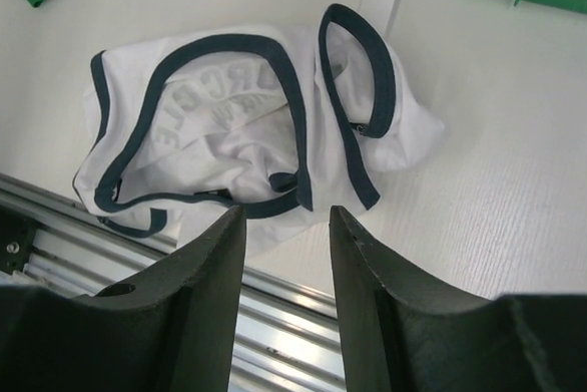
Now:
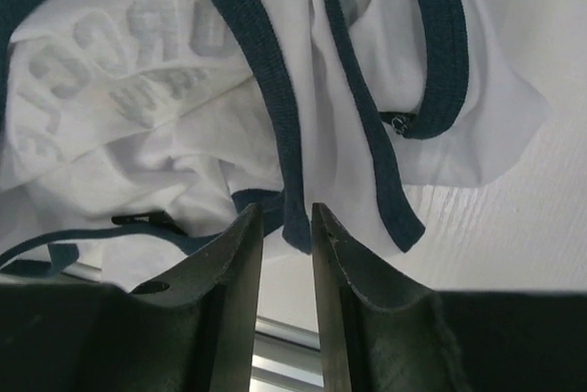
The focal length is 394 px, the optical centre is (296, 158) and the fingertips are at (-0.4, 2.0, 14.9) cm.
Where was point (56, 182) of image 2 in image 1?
[169, 163]
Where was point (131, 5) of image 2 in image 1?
[231, 65]
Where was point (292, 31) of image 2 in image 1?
[305, 77]
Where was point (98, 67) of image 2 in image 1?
[208, 95]
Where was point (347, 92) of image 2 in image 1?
[332, 111]
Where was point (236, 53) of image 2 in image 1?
[279, 88]
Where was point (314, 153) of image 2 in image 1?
[313, 147]
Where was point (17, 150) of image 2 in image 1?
[154, 141]
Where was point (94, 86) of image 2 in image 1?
[203, 106]
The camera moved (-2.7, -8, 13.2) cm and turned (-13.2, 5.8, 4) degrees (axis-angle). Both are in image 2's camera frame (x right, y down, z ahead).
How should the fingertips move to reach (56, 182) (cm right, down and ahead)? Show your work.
Match in image 1: (169, 163)
Lens distortion: small
Corrected for the turn = (169, 163) rotated by (13.2, -5.8, -4) degrees = (117, 80)
Disparity in y = 80 - 182 = -102 px
Pixels from centre = 80 - 158 = -78 px
Depth = (focal length * move down - pixels from centre * move ahead) / disparity = (394 * (-8) - (-78) * 13.2) / (-102) = (-3152 - (-1029.6)) / (-102) = -2122.4 / (-102) = 20.8 cm
Right of the camera = (x - centre x) * depth / focal length = (56 - 296) * 20.8 / 394 = -12.7 cm
Down from the camera = (y - centre y) * depth / focal length = (182 - 158) * 20.8 / 394 = 1.3 cm
Offset = (right, down, depth) - fingertips = (-12.7, 1.3, 20.8) - (-0.4, 2.0, 14.9) = (-12.3, -0.7, 5.9) cm
Would closing now pinch that exact spot? no
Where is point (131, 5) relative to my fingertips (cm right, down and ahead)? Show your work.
Match in image 1: (231, 65)
Lens distortion: small
Corrected for the turn = (231, 65) rotated by (13.2, -5.8, -4) degrees = (171, -35)
Disparity in x = 171 - 131 = 40 px
Pixels from centre = 171 - 296 = -125 px
Depth = (focal length * move right - pixels from centre * move ahead) / disparity = (394 * (-2.7) - (-125) * 13.2) / 40 = (-1063.8 - (-1650)) / 40 = 586.2 / 40 = 14.7 cm
Right of the camera = (x - centre x) * depth / focal length = (131 - 296) * 14.7 / 394 = -6.2 cm
Down from the camera = (y - centre y) * depth / focal length = (5 - 158) * 14.7 / 394 = -5.7 cm
Offset = (right, down, depth) - fingertips = (-6.2, -5.7, 14.7) - (-0.4, 2.0, 14.9) = (-5.8, -7.7, -0.2) cm
Would closing now pinch that exact spot? no
